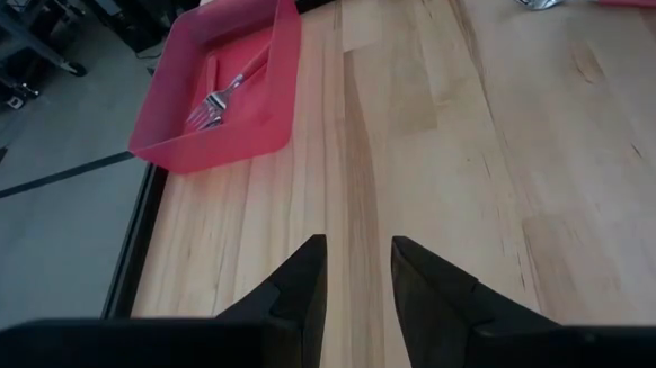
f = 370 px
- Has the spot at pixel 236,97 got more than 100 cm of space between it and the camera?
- No.
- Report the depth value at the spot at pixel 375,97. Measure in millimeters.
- Approximately 392 mm.
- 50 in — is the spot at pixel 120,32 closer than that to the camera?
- No.
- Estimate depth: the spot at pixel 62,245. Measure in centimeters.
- Approximately 195.1 cm.
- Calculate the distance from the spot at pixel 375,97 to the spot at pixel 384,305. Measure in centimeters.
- Approximately 21.8 cm.
